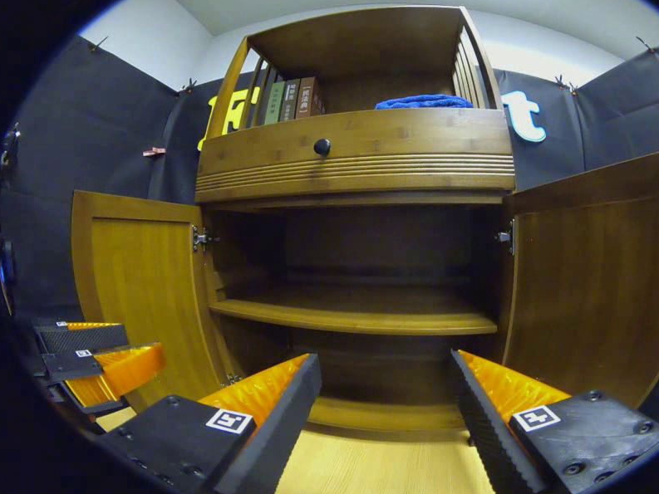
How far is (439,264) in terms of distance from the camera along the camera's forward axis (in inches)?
8.73

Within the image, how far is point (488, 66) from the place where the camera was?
0.10 m

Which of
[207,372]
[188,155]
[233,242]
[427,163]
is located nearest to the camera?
[427,163]

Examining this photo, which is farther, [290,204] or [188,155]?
[188,155]

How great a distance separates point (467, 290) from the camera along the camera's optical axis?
187 mm

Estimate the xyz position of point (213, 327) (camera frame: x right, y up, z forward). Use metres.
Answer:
(-0.074, -0.056, 0.148)

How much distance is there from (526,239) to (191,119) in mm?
392

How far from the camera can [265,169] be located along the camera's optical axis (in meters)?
0.12

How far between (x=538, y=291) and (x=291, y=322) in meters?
0.12

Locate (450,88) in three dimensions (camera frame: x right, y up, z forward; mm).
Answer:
(114, 183, 203)

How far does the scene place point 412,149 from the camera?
0.11 metres

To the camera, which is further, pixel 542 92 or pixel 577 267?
pixel 542 92

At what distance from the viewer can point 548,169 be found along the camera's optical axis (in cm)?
22.3

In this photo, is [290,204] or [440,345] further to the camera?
[440,345]

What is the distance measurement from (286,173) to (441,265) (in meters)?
0.17

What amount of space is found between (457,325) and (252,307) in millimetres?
116

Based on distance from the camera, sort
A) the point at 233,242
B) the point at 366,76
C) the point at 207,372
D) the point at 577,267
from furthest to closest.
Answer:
the point at 366,76 > the point at 233,242 > the point at 207,372 > the point at 577,267

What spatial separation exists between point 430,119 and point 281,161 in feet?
0.24

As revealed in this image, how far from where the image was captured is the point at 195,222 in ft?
0.46

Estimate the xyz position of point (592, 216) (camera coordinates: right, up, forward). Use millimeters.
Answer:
(68, 9, 44)

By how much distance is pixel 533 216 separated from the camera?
76 millimetres

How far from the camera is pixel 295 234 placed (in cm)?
25.5
